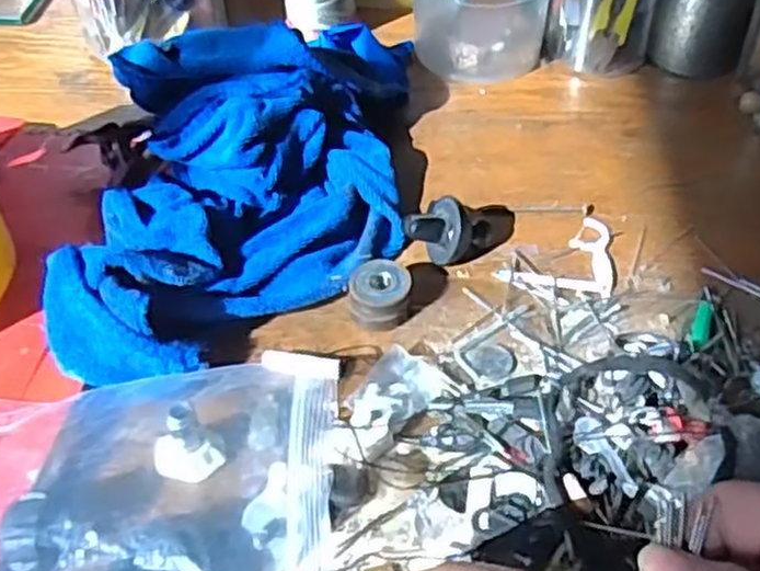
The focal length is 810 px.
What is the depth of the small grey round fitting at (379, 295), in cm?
39.0
